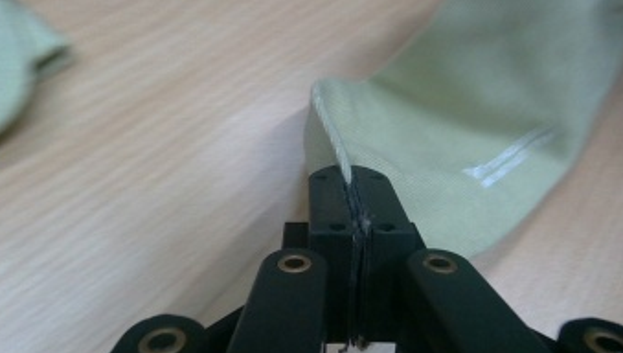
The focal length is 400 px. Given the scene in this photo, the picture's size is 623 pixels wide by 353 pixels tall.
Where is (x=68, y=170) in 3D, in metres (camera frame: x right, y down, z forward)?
(-0.080, -0.002, 0.130)

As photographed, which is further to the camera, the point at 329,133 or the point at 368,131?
the point at 368,131

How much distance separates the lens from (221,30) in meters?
0.173

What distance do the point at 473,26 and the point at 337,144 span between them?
8.0 cm

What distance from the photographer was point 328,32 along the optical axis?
182 mm

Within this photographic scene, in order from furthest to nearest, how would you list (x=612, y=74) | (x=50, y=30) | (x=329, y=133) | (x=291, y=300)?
(x=612, y=74) → (x=50, y=30) → (x=329, y=133) → (x=291, y=300)

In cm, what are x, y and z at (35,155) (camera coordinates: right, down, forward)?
(-9.2, -0.7, 13.1)

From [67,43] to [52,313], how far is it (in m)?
0.095

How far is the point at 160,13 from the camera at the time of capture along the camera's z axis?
0.173 m

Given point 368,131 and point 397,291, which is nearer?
point 397,291

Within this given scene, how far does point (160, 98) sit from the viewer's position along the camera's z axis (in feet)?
0.492

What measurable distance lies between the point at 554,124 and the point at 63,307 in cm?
18.4

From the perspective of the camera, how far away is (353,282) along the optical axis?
8.0cm

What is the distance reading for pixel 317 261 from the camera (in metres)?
0.073

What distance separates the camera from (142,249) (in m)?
0.120

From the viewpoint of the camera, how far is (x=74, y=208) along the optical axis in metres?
0.124

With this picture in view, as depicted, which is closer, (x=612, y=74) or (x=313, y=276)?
(x=313, y=276)

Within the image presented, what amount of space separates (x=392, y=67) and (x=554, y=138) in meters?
0.071

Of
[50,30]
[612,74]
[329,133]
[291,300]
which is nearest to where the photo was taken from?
[291,300]

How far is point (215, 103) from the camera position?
0.500ft

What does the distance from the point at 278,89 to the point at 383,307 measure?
0.106 meters

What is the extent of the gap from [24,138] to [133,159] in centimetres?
3.7

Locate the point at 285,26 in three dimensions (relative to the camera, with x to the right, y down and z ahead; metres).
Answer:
(-0.012, -0.067, 0.180)
